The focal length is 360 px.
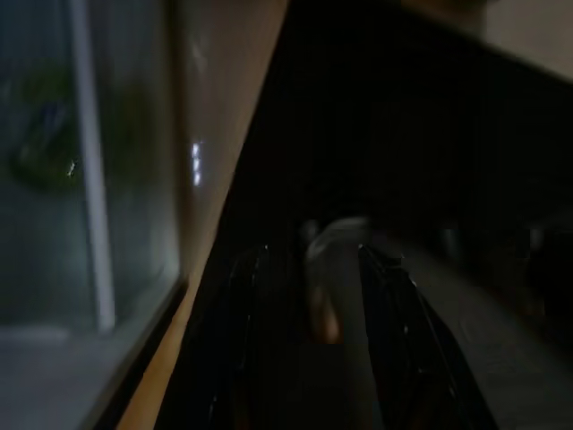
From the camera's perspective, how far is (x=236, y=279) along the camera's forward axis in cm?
9.2

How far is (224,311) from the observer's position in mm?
81

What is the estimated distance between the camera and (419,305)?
0.083 metres

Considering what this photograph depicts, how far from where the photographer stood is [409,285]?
0.289ft

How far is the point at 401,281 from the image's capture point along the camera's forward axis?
0.293 ft

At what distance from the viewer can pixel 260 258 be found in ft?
0.341

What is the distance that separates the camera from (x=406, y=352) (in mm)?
73

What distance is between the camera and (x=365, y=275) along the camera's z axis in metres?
0.104
